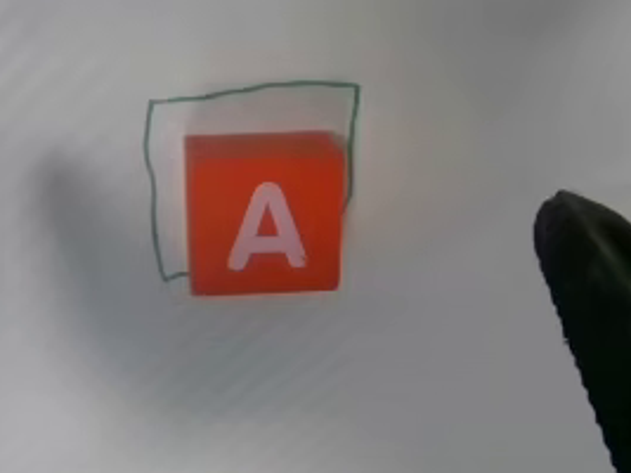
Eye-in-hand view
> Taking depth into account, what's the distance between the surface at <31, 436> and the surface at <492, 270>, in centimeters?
11.2 centimeters.
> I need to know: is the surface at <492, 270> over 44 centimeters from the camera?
No.
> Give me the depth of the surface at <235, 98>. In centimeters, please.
15.1 centimeters.
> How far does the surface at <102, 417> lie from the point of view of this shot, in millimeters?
173 millimeters.
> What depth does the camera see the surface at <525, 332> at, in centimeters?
18.6 centimeters.
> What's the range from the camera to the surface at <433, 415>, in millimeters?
191 millimeters.
